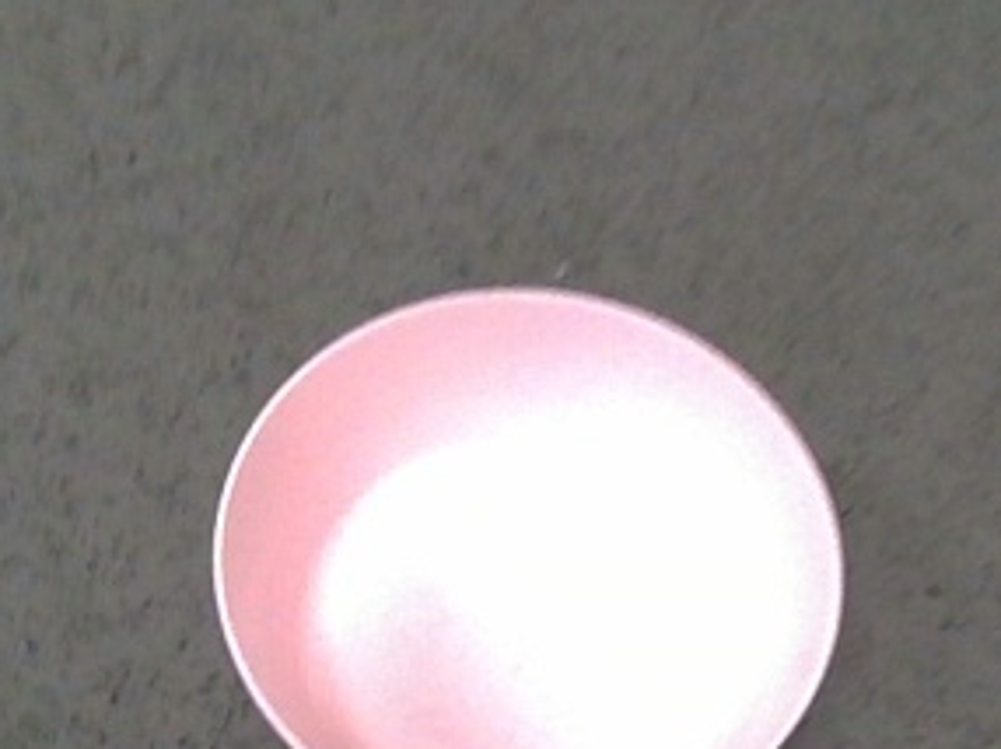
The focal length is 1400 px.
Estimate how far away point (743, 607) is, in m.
0.301
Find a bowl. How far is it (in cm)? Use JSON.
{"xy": [530, 554], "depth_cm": 31.7}
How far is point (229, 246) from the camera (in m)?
0.342
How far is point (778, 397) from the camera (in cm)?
34.9
